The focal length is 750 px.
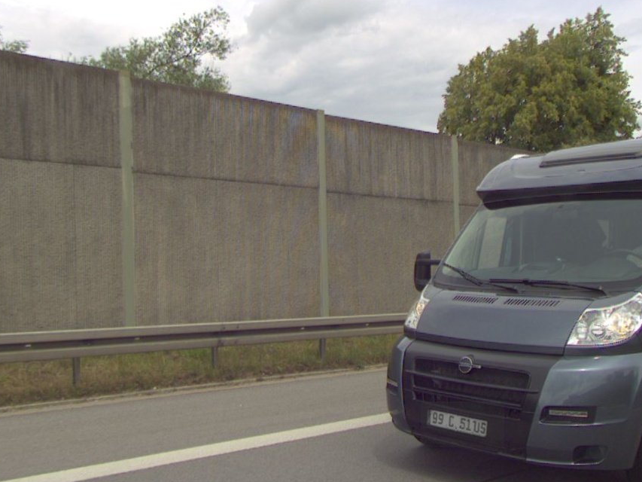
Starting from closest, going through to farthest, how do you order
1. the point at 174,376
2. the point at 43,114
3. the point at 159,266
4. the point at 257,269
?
the point at 174,376 → the point at 43,114 → the point at 159,266 → the point at 257,269

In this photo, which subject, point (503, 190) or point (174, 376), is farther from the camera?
point (174, 376)

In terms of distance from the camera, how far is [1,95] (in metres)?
9.83

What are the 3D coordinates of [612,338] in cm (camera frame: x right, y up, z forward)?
(186, -60, 488)

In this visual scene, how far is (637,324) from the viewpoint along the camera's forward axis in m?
5.08

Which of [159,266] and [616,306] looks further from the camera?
[159,266]

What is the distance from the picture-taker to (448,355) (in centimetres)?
557

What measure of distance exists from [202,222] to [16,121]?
10.6ft

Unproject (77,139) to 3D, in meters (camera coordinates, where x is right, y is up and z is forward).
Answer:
(-3.47, 1.38, 10.51)

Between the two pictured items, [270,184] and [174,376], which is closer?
[174,376]

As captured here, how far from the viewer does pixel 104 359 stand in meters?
9.94

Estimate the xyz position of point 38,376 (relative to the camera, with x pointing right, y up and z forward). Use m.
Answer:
(-3.34, -1.53, 8.58)

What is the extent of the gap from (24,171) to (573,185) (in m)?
7.15

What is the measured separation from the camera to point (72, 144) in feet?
34.3

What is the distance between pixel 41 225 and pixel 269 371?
145 inches

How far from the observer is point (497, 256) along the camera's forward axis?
709cm

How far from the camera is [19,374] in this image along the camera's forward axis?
8531mm

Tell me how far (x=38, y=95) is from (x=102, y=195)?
5.20ft

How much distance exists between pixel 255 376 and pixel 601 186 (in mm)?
5481

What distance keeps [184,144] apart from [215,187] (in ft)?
2.75

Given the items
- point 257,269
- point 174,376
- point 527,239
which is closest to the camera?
point 527,239

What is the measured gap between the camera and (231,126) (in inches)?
487

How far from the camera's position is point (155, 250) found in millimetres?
11285
